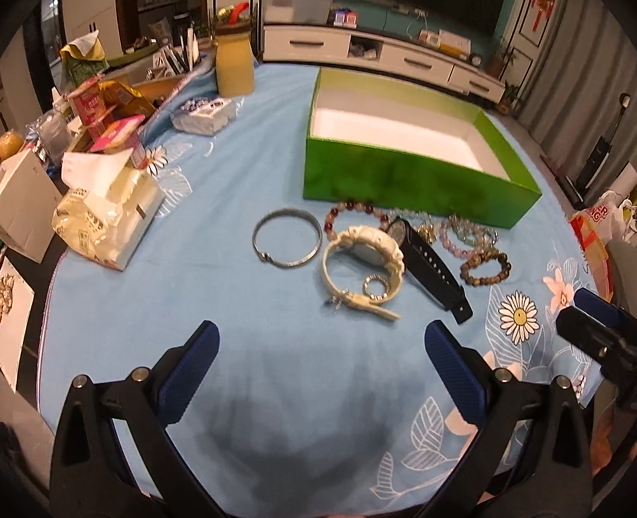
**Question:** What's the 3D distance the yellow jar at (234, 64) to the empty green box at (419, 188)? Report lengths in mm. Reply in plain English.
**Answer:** Roughly 359 millimeters in a straight line.

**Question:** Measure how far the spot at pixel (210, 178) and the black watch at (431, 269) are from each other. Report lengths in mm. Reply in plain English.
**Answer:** Roughly 241 millimeters.

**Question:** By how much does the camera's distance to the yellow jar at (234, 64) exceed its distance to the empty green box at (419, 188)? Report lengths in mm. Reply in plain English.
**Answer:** By about 85 millimeters.

